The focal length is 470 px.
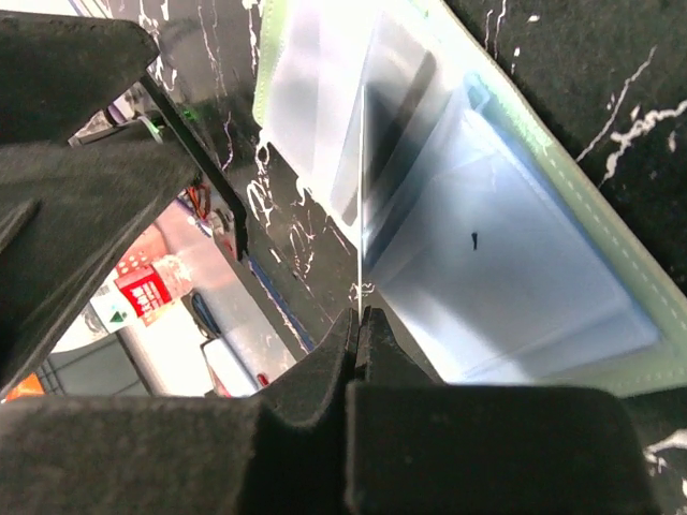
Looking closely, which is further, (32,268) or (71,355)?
(71,355)

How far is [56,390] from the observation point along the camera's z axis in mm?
2021

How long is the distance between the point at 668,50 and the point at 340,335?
0.285ft

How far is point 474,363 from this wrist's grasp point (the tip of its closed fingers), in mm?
43

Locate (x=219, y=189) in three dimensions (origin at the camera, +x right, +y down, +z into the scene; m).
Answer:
(-0.084, -0.047, 0.330)

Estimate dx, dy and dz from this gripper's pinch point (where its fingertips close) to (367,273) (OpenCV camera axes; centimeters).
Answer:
(0.5, -1.3, 4.8)

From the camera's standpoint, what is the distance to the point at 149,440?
32 mm

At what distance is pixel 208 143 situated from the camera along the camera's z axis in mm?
315

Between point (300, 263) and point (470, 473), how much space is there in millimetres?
245

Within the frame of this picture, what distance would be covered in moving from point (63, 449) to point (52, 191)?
0.324 ft

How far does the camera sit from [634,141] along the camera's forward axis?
84 millimetres

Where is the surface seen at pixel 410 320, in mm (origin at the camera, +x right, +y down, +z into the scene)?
(27, 25, 183)

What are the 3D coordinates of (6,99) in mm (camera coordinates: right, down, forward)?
(-114, -54, 168)

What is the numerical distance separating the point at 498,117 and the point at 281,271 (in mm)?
226

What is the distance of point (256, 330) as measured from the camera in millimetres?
473

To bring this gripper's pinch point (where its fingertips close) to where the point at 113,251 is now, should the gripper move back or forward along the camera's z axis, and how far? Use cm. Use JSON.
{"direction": "back", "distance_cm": 2.1}

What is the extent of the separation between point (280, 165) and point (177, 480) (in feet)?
0.694

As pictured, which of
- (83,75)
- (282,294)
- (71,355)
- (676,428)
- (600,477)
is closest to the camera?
(600,477)

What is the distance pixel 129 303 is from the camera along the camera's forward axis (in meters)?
0.657

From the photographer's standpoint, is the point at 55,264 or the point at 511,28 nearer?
the point at 511,28

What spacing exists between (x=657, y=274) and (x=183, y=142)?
0.323m

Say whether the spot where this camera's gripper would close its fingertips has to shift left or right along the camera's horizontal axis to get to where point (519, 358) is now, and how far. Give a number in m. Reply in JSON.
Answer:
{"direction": "right", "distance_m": 0.046}

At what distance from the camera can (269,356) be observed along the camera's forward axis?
473 mm

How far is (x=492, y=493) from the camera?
0.092 ft

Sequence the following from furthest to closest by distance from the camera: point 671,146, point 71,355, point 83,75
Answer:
point 71,355 > point 83,75 > point 671,146

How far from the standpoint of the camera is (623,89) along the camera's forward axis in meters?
0.082

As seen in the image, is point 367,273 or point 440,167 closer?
point 440,167
